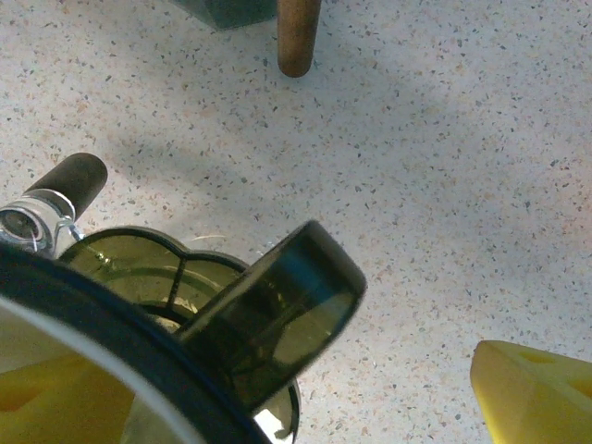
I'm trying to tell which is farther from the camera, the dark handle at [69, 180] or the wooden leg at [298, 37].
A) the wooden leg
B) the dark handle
A
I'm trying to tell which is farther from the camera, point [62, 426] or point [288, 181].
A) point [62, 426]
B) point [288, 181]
B
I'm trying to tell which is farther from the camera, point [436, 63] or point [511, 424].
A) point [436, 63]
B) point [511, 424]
A
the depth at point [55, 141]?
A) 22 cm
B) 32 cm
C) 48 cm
A
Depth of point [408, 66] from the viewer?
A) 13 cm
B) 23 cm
B
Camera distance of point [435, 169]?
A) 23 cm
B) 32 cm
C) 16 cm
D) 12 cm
A
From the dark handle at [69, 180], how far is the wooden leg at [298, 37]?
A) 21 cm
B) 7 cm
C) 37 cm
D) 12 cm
D
